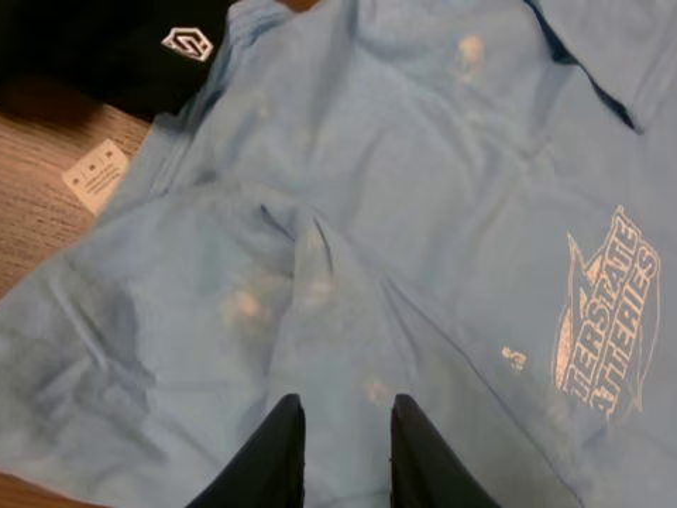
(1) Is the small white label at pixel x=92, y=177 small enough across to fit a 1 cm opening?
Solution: No
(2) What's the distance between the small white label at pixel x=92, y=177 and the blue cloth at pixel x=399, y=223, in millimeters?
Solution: approx 136 mm
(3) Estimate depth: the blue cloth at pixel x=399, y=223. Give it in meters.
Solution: Looks like 0.21 m.
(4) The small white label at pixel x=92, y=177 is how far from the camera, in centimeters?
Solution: The small white label at pixel x=92, y=177 sits about 19 cm away.
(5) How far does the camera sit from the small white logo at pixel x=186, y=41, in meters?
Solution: The camera is 0.19 m from the small white logo at pixel x=186, y=41.
